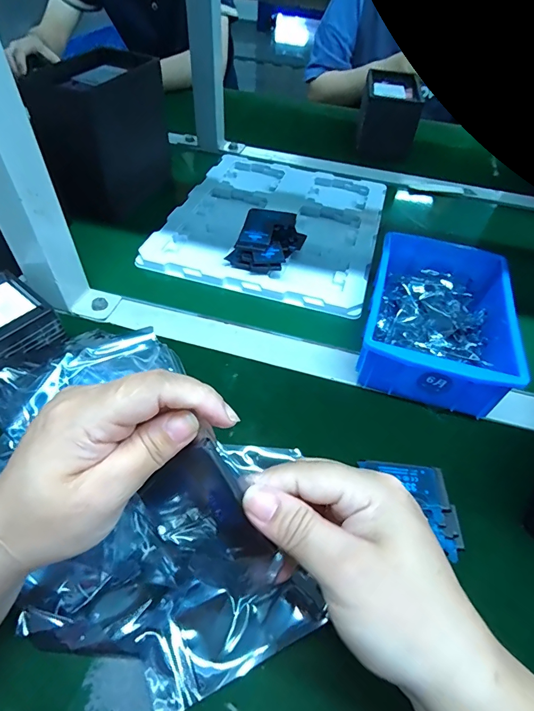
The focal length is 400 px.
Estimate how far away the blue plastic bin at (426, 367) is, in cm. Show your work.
Edge pixels: (362, 339), (530, 375)
Physical size ≈ 17.6 cm
Apparent size = √((530 - 362)² + (375 - 339)²) = 172 px
Distance from the camera = focal length × physical size / apparent size = 400 × 17.6 / 172 = 40.9 cm
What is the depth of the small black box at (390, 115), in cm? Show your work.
Edge pixels: (389, 71), (389, 161)
Physical size ≈ 17.0 cm
Apparent size = 161 - 71 = 90 px
Distance from the camera = focal length × physical size / apparent size = 400 × 17.0 / 90 = 75.6 cm
